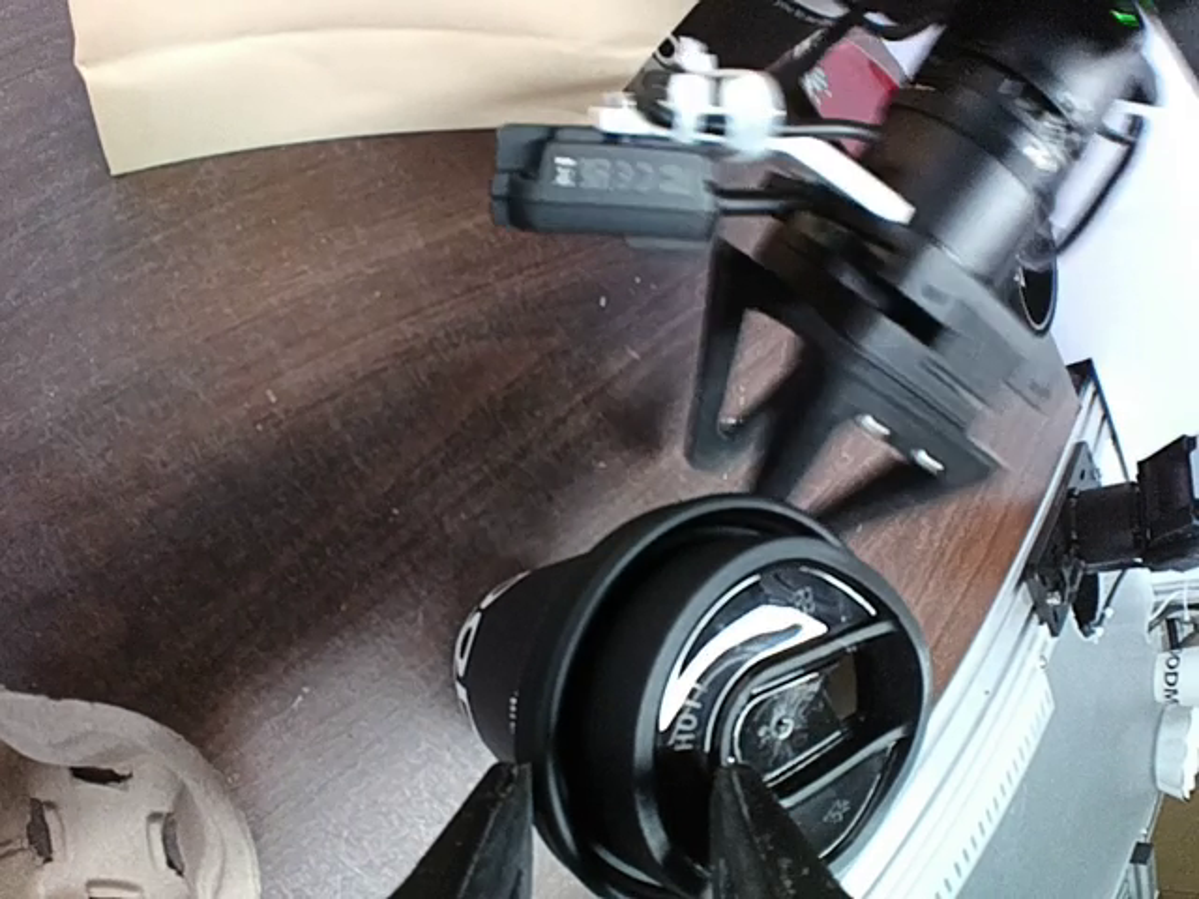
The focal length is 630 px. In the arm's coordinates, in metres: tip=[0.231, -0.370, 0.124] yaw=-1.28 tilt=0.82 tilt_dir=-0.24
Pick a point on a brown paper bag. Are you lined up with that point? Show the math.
Brown paper bag: at (190, 79)
Spot straight below the gripper: (623, 794)
Gap right in the picture ~ -0.119 m
Gap up in the picture ~ 0.180 m
Picture right, in the arm's axes = (cos(yaw), sin(yaw)) = (cos(-1.28), sin(-1.28)) = (0.287, -0.958)
Picture up, in the arm's axes = (-sin(yaw), cos(yaw)) = (0.958, 0.287)
Move = gap right * picture right + gap up * picture up = -0.119 * (0.287, -0.958) + 0.180 * (0.958, 0.287) = (0.138, 0.166) m
Goal = tip + move = (0.231, -0.370) + (0.138, 0.166) = (0.369, -0.204) m
Length of the move = sqrt(0.138**2 + 0.166**2) = 0.216 m
Lined up (within 0.02 m)? 0.216 >= 0.02, so no
